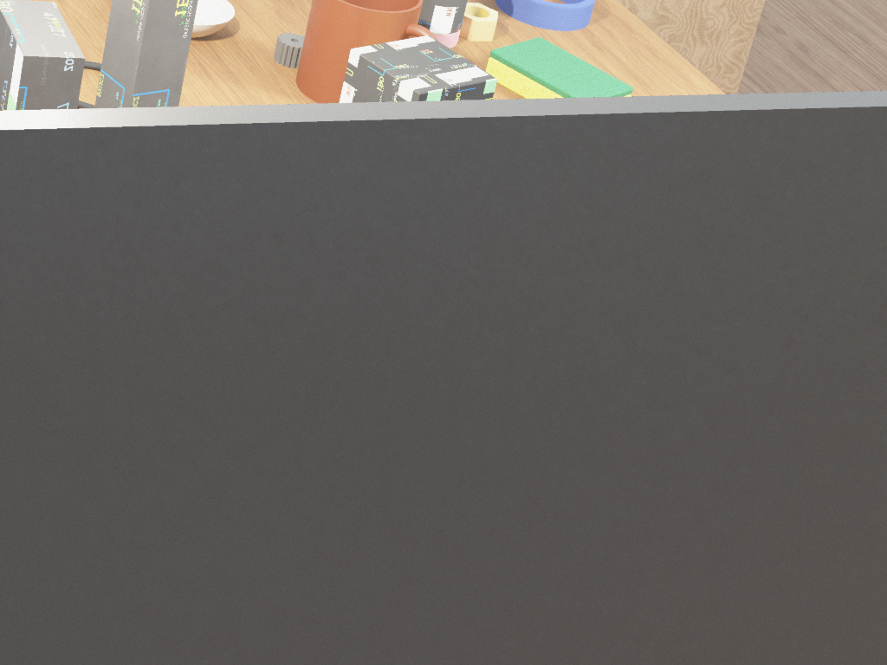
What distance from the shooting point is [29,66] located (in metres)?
1.667

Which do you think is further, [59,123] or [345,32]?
[345,32]

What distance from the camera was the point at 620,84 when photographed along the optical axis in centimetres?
222.4

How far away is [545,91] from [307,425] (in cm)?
82.1

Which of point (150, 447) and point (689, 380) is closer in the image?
point (150, 447)

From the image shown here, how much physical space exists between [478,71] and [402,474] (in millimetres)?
369

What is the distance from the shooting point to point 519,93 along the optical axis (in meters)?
2.217

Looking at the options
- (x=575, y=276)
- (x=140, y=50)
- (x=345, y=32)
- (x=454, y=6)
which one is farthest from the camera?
(x=454, y=6)

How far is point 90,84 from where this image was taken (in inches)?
80.83

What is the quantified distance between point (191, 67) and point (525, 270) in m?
0.743

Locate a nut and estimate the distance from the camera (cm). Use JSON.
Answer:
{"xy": [478, 22], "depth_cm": 229.4}

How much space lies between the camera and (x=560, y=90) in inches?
86.10

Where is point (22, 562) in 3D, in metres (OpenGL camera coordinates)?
(-0.232, -0.127, -1.394)

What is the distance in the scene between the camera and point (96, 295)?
1320mm

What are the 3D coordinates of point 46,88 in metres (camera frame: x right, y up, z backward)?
(-0.264, 0.162, -1.681)

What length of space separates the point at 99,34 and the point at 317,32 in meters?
0.192

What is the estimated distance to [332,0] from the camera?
2076 mm

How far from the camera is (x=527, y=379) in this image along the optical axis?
4.918ft
